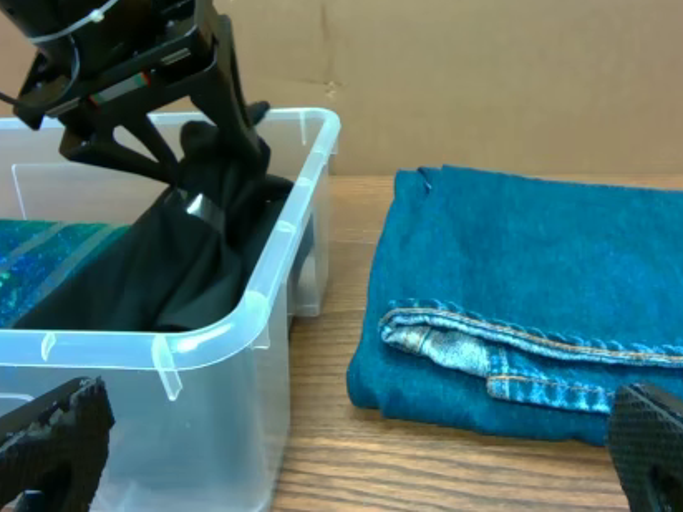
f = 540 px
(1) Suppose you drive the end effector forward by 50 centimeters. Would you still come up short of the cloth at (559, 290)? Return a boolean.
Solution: False
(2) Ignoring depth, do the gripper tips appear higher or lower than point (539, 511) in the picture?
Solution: Higher.
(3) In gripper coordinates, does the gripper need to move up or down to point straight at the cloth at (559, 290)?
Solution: Down.
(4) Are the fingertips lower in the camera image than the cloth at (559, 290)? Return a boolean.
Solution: True.
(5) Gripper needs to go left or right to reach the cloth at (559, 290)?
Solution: Right.
